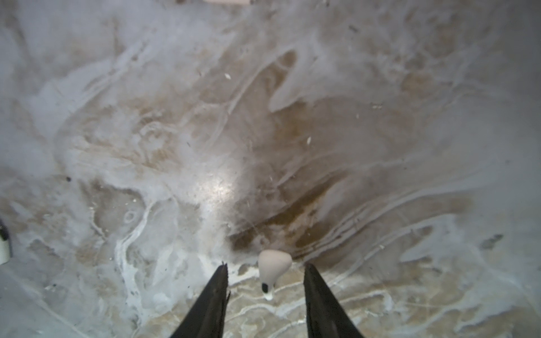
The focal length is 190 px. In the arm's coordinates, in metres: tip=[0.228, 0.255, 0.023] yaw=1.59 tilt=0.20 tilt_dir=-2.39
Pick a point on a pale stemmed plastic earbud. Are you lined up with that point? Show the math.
Pale stemmed plastic earbud: at (275, 260)
Where the gripper would land: (266, 262)
Offset right in the picture ≈ 0.005 m
Offset up in the picture ≈ 0.001 m
Picture right, in the arm's axes = (cos(yaw), sin(yaw)) = (cos(1.59), sin(1.59)) = (-0.019, 1.000)
Picture up, in the arm's axes = (-sin(yaw), cos(yaw)) = (-1.000, -0.019)
Move = offset right · picture right + offset up · picture up = 0.005 · (-0.019, 1.000) + 0.001 · (-1.000, -0.019) = (-0.001, 0.005) m
New position = tip + move = (0.228, 0.255) + (-0.001, 0.005) = (0.227, 0.260) m
Distance to move = √((-0.001)² + 0.005²) = 0.005 m
Lined up (within 0.02 m)? 0.005 < 0.02, so yes
